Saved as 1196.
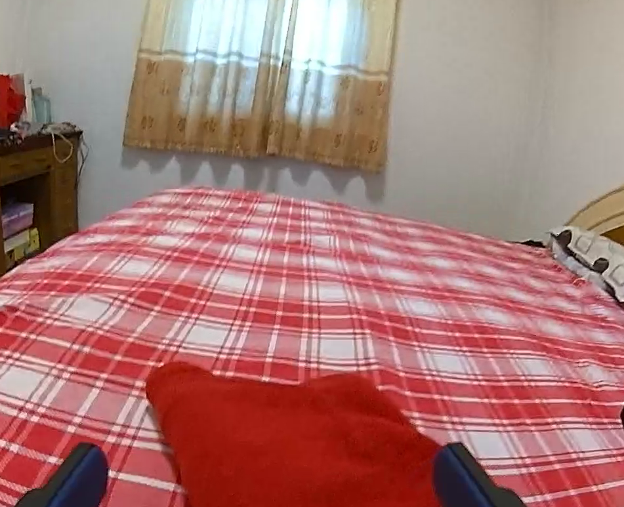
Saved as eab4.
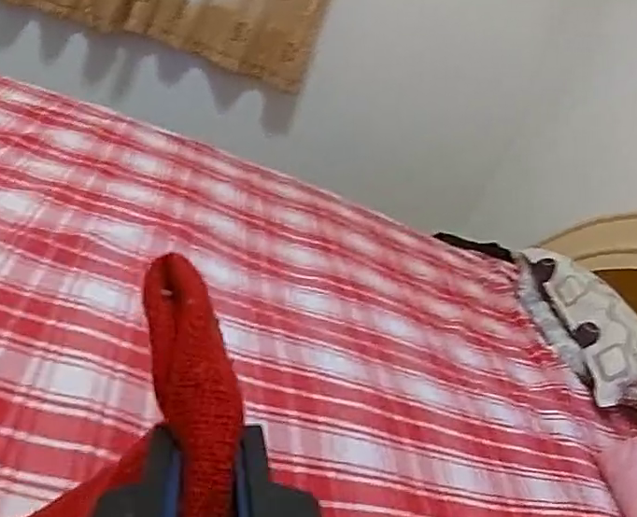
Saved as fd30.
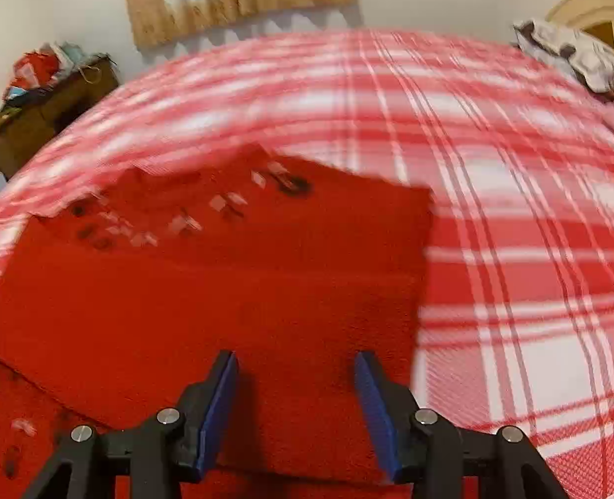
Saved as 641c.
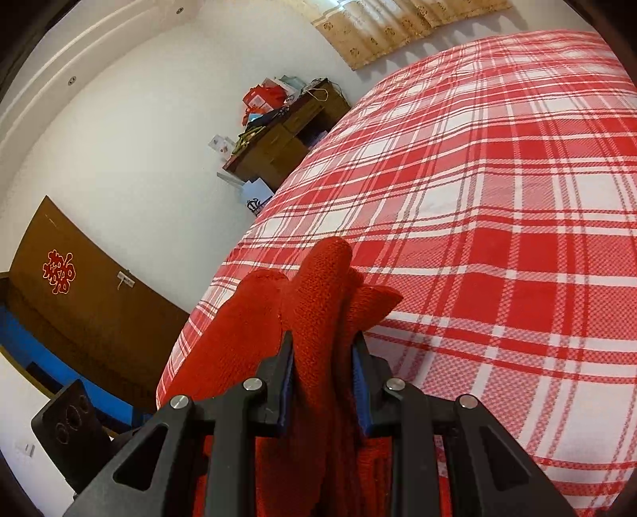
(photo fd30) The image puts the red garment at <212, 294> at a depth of 0.16 meters.
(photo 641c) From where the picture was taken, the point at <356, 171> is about 0.36 meters away.
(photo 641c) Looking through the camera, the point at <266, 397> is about 0.07 meters away.
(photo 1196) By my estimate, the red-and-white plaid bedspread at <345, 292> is 0.65 meters from the camera.
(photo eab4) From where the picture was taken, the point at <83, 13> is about 1.76 meters away.
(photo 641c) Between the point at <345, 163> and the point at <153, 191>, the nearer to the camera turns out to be the point at <345, 163>.
